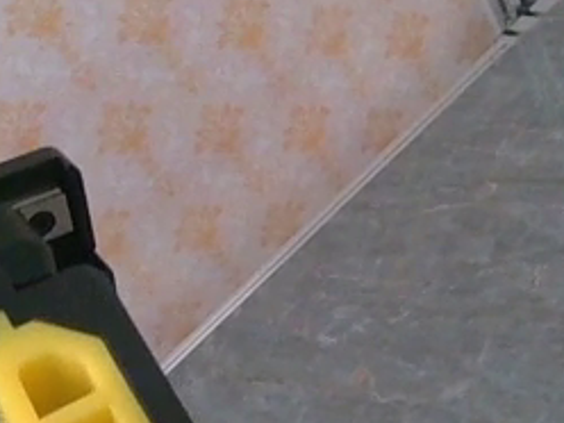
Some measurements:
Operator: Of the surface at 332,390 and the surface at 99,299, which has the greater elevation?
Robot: the surface at 99,299
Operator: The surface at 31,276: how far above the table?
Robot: 0.382 metres
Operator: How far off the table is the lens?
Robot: 0.447 metres
